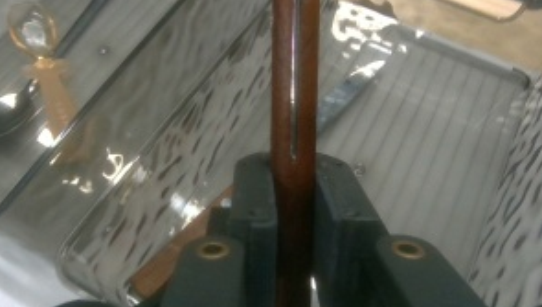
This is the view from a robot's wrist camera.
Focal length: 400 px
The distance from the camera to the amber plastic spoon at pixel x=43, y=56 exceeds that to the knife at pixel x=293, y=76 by 17.4 centimeters.
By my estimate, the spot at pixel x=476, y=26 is 27.2 centimeters from the camera.
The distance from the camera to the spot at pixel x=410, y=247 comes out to 6.7 centimeters.
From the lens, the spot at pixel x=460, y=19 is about 27.3 centimeters away.
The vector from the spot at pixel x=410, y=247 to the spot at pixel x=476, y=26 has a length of 25.5 centimeters.
